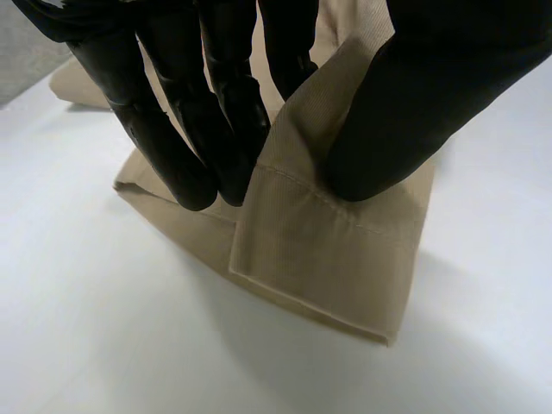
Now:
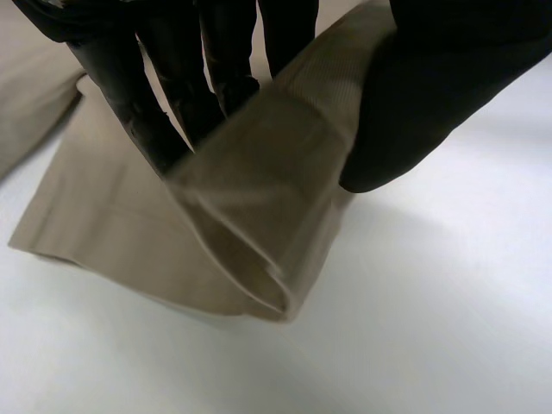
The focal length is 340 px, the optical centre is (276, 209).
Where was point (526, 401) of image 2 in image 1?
out of view
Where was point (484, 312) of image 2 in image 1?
out of view
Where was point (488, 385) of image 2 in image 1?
out of view
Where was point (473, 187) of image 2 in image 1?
out of view
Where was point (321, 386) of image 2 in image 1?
out of view
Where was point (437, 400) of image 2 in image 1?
out of view
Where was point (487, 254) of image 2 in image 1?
out of view
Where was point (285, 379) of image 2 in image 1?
out of view
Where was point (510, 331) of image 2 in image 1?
out of view
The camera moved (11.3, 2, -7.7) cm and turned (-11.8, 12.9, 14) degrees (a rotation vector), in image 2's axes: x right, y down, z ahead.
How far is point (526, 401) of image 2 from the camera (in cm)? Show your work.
Match in image 1: out of view, so can't triangulate
Estimated depth ~ 16.4 cm
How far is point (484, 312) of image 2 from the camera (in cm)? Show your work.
Match in image 1: out of view, so can't triangulate
Estimated depth ~ 18.0 cm
